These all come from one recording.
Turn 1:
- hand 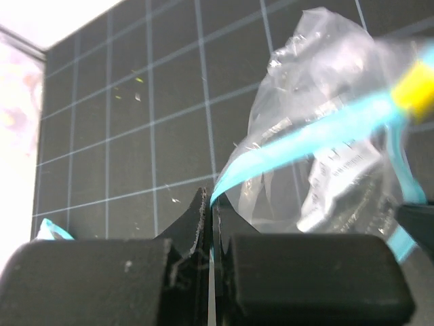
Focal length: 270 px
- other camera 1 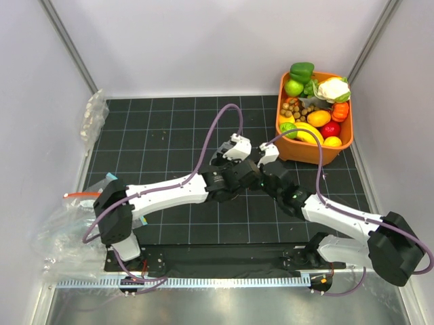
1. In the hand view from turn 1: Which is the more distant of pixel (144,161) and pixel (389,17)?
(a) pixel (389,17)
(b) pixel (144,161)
b
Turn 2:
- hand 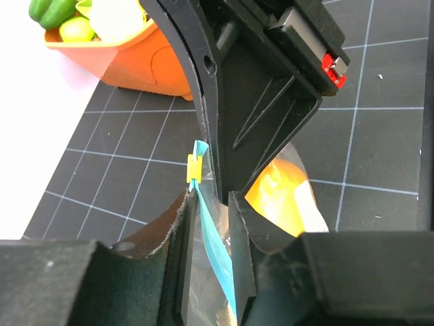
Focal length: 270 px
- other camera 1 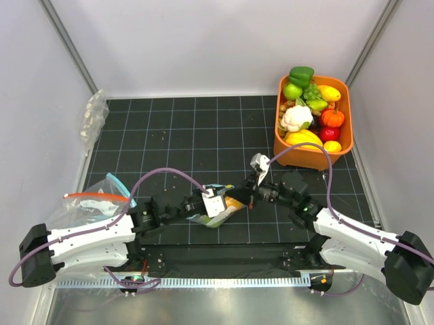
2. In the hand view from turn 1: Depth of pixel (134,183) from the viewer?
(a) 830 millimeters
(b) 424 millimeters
b
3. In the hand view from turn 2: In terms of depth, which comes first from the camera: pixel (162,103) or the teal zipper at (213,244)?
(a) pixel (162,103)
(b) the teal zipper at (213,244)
b
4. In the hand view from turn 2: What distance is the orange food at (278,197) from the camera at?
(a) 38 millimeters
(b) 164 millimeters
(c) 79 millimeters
b
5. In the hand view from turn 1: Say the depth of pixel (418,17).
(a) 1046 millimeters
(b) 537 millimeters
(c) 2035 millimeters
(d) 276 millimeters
d
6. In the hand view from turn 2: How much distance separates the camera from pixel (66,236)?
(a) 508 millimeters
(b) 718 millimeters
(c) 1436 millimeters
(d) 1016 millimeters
a
